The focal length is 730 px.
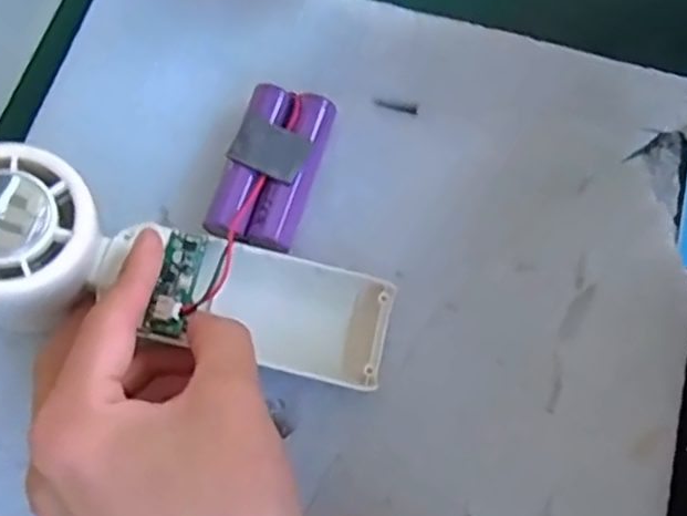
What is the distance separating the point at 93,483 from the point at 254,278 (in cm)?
9.9

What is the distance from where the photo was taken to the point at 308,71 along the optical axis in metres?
0.320

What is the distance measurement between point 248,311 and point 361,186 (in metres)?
0.076

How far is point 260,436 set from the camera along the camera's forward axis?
0.711ft

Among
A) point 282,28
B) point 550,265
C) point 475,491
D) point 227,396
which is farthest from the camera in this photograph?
point 282,28

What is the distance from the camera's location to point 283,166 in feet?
0.935

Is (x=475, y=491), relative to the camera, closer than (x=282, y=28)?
Yes

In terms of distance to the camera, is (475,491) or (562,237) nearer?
(475,491)

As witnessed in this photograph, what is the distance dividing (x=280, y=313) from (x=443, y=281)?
0.068 m

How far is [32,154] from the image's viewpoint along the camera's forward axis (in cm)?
25.0

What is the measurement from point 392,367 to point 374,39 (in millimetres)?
148

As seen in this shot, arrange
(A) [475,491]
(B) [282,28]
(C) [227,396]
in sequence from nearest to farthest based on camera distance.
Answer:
(C) [227,396] < (A) [475,491] < (B) [282,28]

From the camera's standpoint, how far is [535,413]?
0.895ft

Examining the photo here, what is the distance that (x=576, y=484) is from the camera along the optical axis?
10.35 inches

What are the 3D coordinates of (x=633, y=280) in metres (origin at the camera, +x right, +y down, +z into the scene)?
(0.113, 0.009, 0.290)

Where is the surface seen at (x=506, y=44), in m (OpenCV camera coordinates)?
(0.073, -0.095, 0.330)

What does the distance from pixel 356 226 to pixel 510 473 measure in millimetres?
111

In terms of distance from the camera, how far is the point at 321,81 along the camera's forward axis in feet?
1.050

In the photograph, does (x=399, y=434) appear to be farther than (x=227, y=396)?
Yes

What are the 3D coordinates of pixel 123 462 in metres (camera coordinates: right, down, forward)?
(-0.061, 0.056, 0.200)

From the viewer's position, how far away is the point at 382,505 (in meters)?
0.263

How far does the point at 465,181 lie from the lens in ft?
1.015

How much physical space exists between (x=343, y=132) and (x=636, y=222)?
12.5 centimetres
